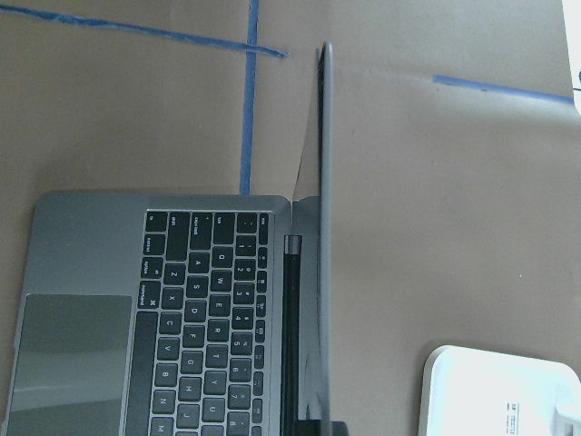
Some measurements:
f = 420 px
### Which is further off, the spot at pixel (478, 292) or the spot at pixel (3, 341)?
the spot at pixel (478, 292)

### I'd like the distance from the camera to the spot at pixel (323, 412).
approx. 12.9 cm

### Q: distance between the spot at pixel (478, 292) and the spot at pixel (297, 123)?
approx. 25.5 cm

